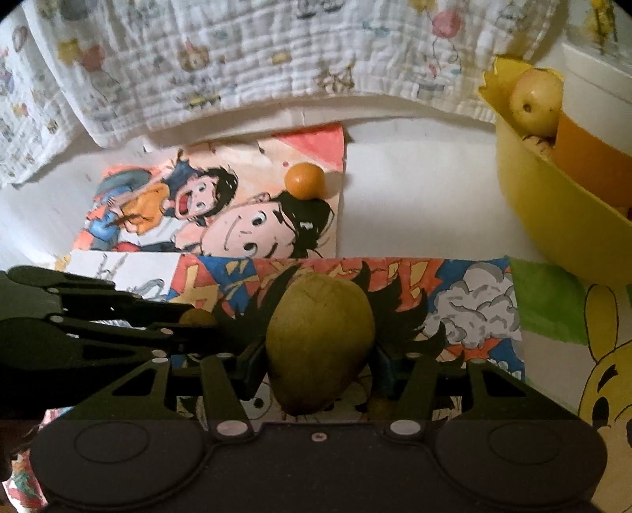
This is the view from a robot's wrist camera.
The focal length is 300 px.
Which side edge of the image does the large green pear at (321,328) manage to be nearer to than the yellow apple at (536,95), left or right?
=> left
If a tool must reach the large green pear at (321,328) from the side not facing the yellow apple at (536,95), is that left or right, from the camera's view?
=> left
